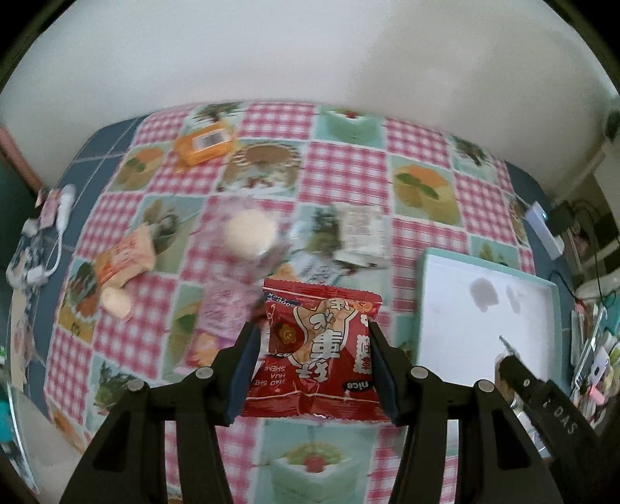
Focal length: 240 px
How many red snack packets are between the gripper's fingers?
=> There is one red snack packet between the fingers.
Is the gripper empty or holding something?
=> Holding something
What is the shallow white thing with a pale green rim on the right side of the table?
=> A tray
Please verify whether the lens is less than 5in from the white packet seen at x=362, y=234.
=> No.
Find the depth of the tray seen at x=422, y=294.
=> 8.9in.
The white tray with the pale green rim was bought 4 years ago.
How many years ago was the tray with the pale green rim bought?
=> It was bought 4 years ago.
